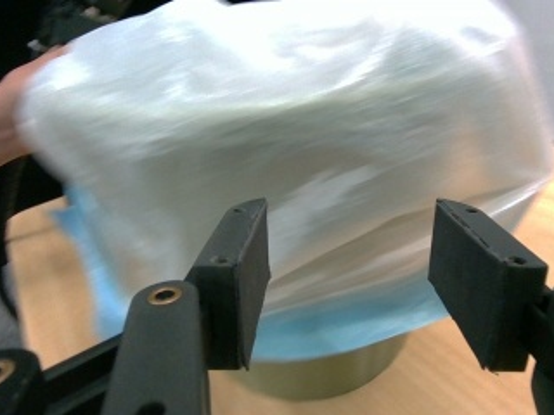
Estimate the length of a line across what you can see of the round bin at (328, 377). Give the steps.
Real span ≈ 9.8 cm
Edges: (247, 388), (394, 360)
Apparent span = √((394 - 247)² + (388 - 360)²) = 150 px
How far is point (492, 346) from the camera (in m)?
0.074
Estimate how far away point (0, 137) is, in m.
0.303
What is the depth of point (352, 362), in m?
0.222
